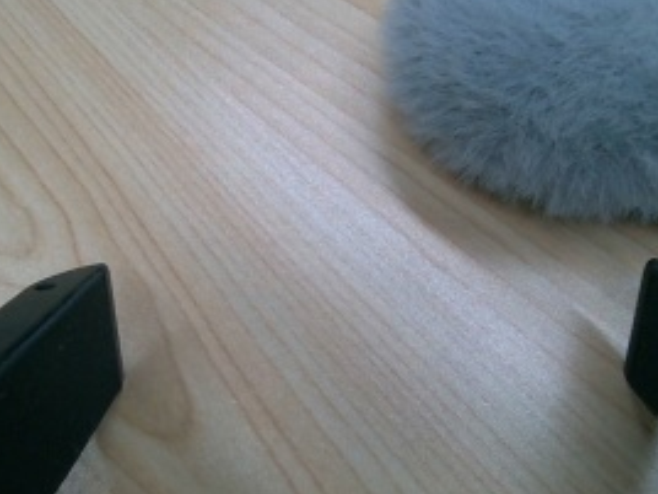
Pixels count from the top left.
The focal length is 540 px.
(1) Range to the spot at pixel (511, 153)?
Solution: around 9.9 cm
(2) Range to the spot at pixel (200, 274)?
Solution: around 10.6 cm
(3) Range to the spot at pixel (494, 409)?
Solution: around 9.5 cm
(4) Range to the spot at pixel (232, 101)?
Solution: around 12.7 cm
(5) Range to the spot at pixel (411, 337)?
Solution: around 10.1 cm
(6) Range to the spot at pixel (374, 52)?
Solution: around 13.4 cm
